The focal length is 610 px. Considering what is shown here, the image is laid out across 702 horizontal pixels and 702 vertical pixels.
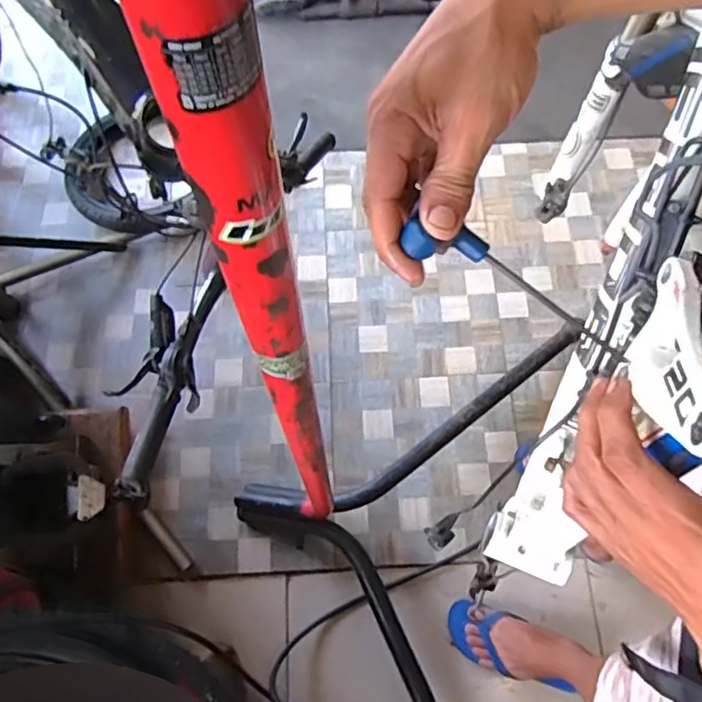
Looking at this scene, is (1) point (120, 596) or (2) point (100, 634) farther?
(1) point (120, 596)

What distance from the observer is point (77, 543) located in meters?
1.11

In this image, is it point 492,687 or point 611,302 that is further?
point 492,687

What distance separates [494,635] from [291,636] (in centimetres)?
38.0

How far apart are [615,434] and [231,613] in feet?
3.47

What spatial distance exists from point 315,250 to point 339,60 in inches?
24.61

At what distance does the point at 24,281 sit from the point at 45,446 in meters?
0.53

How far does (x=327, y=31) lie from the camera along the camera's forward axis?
5.708ft

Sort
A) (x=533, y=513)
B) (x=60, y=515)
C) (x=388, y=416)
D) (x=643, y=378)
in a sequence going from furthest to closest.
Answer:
(x=388, y=416) → (x=60, y=515) → (x=533, y=513) → (x=643, y=378)

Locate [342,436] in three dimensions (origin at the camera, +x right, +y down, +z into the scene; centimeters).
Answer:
(-1.9, 18.5, 133.1)

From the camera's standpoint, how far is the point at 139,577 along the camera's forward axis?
3.904 ft

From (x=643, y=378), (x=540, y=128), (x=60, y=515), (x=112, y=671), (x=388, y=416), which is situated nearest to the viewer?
(x=643, y=378)

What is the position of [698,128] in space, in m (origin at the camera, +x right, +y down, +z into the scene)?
(0.299, -0.192, 0.527)

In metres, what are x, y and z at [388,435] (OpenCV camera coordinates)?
(0.080, 0.183, 1.325)

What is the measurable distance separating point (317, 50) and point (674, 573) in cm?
171.3

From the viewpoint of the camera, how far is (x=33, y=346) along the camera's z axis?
1.44 metres

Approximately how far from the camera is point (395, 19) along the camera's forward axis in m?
1.74

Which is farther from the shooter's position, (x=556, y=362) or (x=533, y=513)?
(x=556, y=362)

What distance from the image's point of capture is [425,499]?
1268mm

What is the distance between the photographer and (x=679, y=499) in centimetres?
31.7

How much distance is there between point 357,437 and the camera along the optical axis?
1.33 meters

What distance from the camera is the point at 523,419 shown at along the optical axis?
1317 millimetres

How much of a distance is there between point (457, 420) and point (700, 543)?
0.91 metres
